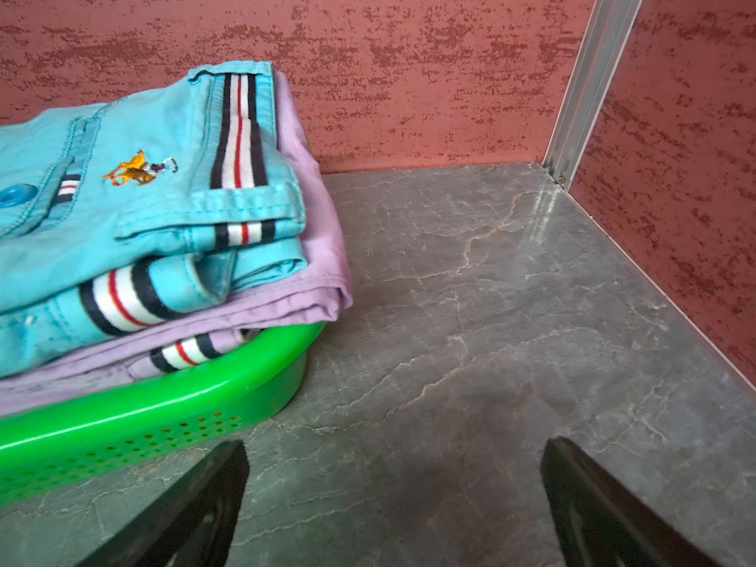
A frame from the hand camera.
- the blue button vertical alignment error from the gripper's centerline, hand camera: 54 mm up
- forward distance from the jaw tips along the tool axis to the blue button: 87 mm
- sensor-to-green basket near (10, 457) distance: 111 mm
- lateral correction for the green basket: Left
